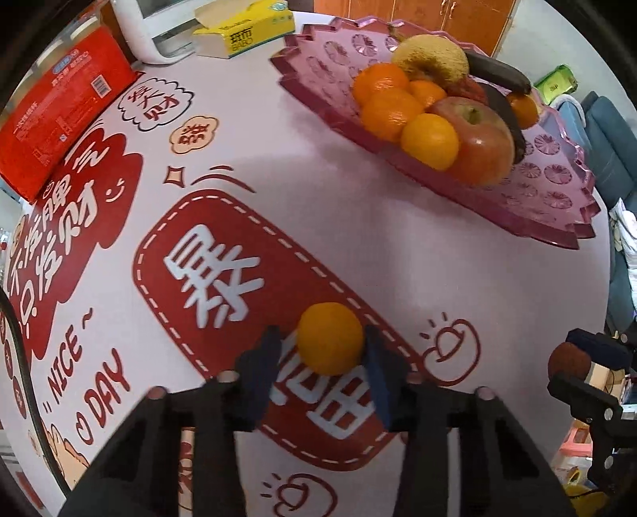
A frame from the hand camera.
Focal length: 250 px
In this photo, does the surface at 199,76 lie less than 11 centimetres from the point the shot was taken from? Nope
Find the distance between the surface at 363,117 and the camera. Answer in cm. 12.5
Less than 6 centimetres between the lens and the surface at 347,322? Nope
Give me the difference in range between the surface at 233,139 and the surface at 125,375, the first being farther. Answer in cm. 5.5
Based on this photo, what's the distance between the surface at 125,375 and the surface at 292,183, in cm? 18.0
Report the point-to-point distance between the surface at 363,117 and the surface at 273,94. Answer in cm. 12.6
Estimate depth: the surface at 292,183. Answer in cm. 15.9
